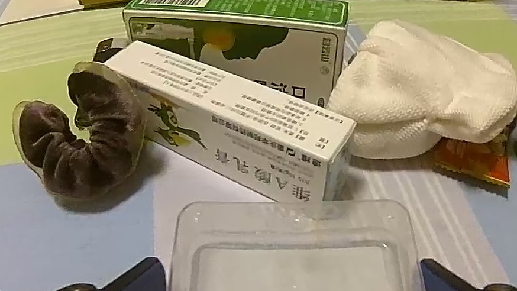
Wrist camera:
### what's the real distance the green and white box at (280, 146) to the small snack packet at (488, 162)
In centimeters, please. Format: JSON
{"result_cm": 10.9}

